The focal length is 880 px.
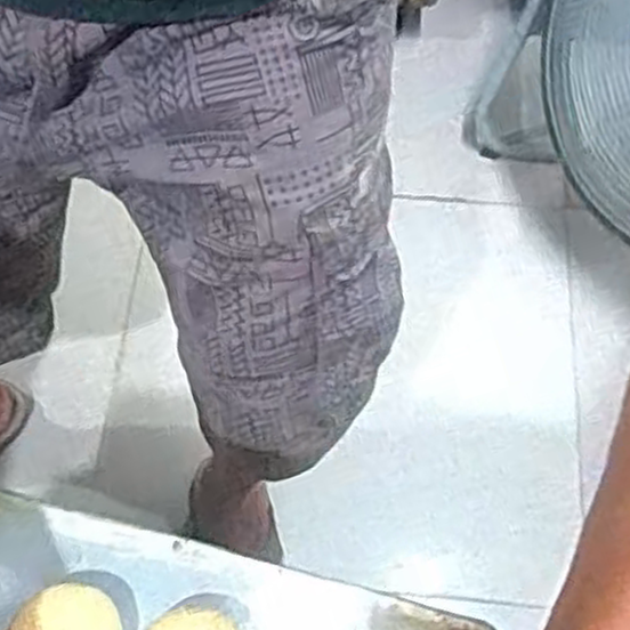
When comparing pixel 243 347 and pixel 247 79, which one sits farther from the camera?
pixel 243 347

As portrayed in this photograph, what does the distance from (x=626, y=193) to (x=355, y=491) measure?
0.481 meters

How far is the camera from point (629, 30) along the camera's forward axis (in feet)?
3.667

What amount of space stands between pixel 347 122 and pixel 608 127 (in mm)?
720

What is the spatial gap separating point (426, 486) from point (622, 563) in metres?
0.830

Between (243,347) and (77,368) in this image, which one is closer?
(243,347)

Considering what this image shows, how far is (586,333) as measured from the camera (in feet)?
3.933

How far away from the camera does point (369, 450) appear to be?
1.080 m

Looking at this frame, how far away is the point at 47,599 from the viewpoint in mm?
382

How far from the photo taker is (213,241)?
0.545 meters

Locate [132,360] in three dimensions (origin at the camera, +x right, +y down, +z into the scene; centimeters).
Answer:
(-24.0, 5.9, 115.4)

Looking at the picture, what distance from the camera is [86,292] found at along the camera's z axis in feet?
3.824

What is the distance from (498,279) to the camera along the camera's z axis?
1225 mm

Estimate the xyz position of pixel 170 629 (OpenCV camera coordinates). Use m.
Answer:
(-0.064, 0.140, 0.377)

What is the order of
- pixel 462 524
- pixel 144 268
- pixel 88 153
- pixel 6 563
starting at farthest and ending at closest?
pixel 144 268 > pixel 462 524 > pixel 88 153 > pixel 6 563

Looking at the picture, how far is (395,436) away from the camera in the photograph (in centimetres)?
109.5

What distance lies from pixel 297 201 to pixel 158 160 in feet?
0.285

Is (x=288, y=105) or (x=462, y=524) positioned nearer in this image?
(x=288, y=105)

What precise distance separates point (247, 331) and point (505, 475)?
60.2 cm

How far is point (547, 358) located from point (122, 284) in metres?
0.558

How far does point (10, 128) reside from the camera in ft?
1.745

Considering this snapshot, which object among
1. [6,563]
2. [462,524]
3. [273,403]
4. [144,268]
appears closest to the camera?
[6,563]

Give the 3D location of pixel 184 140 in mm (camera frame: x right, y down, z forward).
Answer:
(-74, -96, 513)
